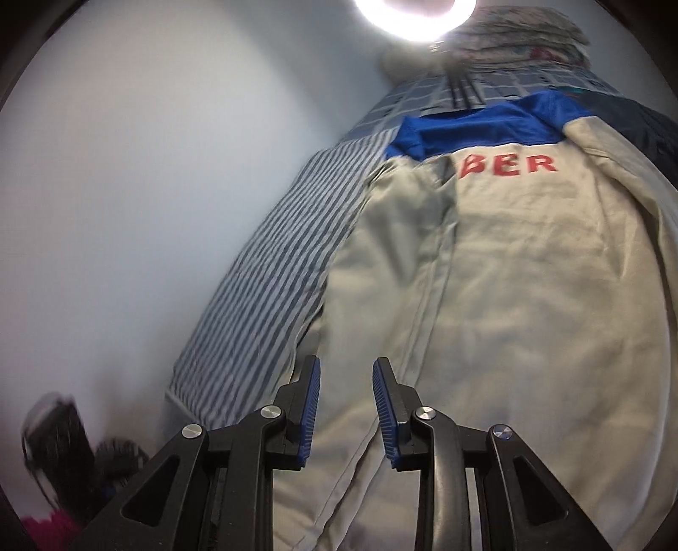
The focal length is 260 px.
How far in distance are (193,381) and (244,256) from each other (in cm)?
29.2

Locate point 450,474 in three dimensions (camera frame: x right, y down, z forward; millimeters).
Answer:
(27, 45, 49)

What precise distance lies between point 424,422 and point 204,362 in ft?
1.487

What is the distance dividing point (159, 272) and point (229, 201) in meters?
0.237

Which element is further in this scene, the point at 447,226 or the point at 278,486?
the point at 447,226

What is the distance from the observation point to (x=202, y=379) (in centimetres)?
39.7

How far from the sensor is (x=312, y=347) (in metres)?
0.316

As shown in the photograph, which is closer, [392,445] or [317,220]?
[392,445]

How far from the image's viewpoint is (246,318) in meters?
0.425

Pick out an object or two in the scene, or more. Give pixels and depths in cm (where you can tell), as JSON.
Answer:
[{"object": "white wall", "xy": [148, 211], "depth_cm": 40.8}, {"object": "stand", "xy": [415, 13]}, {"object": "blue yoke", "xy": [487, 126], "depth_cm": 34.4}]

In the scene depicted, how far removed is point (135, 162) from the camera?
356 mm

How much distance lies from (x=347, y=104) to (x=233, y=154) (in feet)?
1.888

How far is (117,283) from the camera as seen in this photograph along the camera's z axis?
1.223 ft

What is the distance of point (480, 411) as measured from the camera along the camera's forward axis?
175 mm

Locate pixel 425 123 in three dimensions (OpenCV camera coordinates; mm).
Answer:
(169, -337, 425)

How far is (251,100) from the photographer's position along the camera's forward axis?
0.536 metres

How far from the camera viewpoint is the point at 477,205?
30.3cm

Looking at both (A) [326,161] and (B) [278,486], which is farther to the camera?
(A) [326,161]
